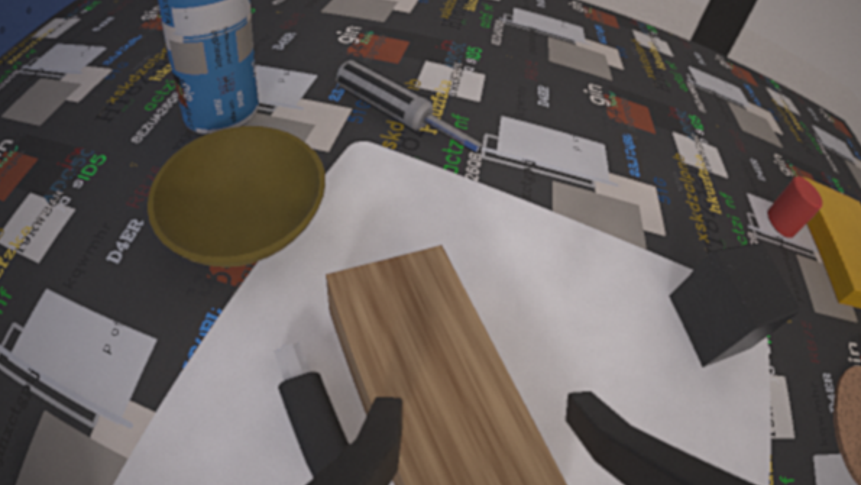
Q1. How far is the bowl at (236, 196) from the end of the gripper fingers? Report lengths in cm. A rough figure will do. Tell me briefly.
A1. 17 cm in a straight line.

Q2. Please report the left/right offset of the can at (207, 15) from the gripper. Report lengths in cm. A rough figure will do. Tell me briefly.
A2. Around 13 cm left.

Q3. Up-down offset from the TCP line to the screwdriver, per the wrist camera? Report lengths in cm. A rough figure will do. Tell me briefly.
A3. Looks like 14 cm up.

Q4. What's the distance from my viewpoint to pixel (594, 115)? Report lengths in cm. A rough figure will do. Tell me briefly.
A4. Roughly 34 cm from the viewpoint.

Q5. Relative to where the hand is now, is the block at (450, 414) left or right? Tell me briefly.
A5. Hmm, left.

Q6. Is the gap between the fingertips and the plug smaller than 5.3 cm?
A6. no

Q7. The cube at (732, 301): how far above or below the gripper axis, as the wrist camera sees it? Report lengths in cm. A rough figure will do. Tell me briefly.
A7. Just 2 cm up.

